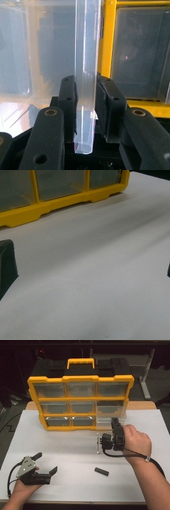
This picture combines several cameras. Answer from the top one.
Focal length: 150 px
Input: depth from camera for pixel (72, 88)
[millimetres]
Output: 86 millimetres from the camera.
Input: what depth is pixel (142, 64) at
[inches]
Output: Estimated at 8.0 inches.
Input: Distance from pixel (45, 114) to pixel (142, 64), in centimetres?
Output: It comes to 16.7 centimetres.
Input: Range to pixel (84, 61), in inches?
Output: 3.5 inches.
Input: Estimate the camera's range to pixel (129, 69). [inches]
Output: Around 8.1 inches.
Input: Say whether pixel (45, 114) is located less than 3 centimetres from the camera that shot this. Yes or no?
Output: no
